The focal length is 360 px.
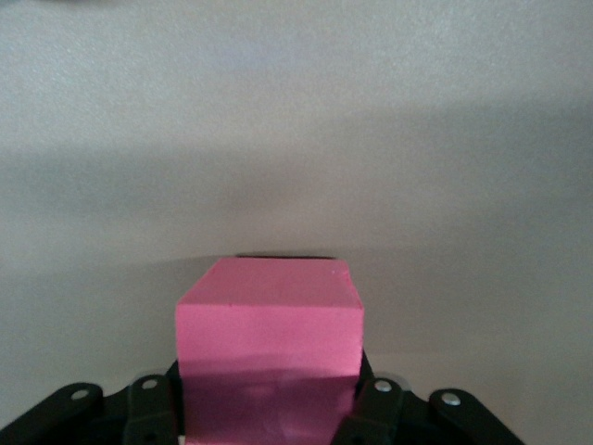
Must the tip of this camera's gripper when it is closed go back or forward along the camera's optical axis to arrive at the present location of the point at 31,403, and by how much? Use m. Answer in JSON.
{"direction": "forward", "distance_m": 0.045}

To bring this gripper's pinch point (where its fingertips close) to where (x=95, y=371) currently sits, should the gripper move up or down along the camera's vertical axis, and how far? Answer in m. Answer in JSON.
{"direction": "down", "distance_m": 0.020}

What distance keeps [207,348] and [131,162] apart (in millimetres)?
95

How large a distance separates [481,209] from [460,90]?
55mm

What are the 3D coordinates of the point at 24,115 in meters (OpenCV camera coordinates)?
(-0.120, -0.049, 0.156)

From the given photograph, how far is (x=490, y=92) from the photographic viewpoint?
0.493 ft

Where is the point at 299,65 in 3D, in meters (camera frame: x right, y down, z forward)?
(0.000, -0.067, 0.148)

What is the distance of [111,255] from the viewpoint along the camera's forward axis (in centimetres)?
17.7

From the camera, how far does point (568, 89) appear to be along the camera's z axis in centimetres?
14.9

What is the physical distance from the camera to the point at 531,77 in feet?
0.49

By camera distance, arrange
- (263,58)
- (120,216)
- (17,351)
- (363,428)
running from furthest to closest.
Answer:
(17,351) → (120,216) → (263,58) → (363,428)

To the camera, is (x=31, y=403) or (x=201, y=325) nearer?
(x=201, y=325)

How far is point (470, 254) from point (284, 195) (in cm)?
9.5

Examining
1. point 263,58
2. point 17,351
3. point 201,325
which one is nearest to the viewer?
point 201,325

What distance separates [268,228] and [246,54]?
0.08m

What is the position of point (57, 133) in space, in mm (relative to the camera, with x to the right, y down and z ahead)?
(-107, -41, 158)

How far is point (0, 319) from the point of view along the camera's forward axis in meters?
0.19

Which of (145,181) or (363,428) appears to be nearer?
(363,428)

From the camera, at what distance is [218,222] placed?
0.561 feet

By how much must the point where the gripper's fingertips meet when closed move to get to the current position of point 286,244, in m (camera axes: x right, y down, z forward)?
(0.004, -0.054, 0.010)

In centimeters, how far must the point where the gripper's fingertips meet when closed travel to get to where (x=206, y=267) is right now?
5.7

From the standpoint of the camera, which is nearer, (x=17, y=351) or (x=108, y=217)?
(x=108, y=217)

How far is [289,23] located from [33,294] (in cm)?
18.3

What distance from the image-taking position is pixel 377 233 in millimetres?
172

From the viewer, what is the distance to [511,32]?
0.468 ft

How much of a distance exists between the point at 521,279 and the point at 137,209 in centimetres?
19.1

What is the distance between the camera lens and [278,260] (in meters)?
0.17
